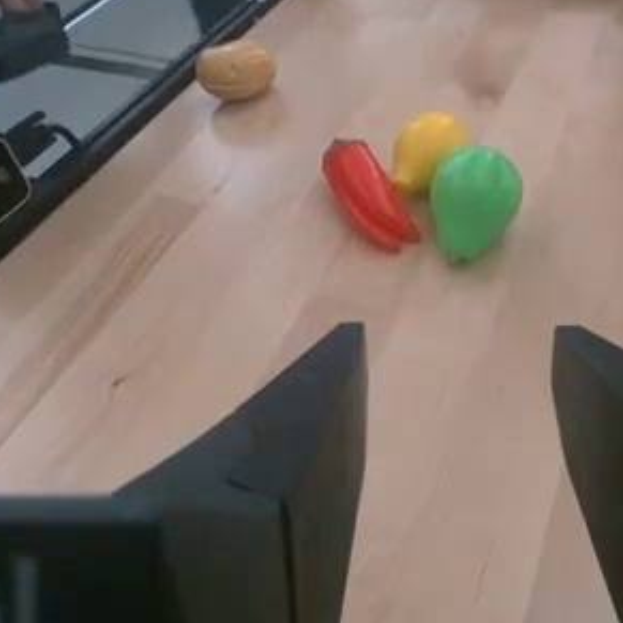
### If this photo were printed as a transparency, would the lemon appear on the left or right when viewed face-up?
Right.

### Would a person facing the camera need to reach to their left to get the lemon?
Yes.

